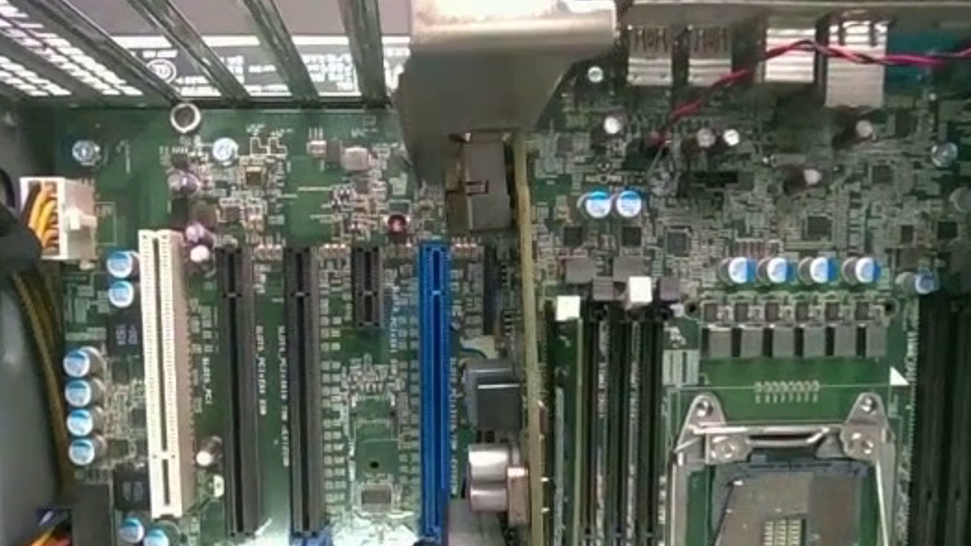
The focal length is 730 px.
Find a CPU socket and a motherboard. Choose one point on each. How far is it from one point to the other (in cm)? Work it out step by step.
CPU socket: pixel (779, 535), depth ~ 24.1 cm
Motherboard: pixel (291, 321), depth ~ 22.3 cm
Offset across the image ~ 17.3 cm
Depth offset = 24.1 - 22.3 = 1.8 cm
Straight-line distance = sqrt(offset across the image**2 + depth offset**2) = sqrt(17.3**2 + 1.8**2) = 17.4 cm
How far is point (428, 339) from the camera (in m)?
0.224
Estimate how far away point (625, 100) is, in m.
0.225
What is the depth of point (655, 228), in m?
0.231
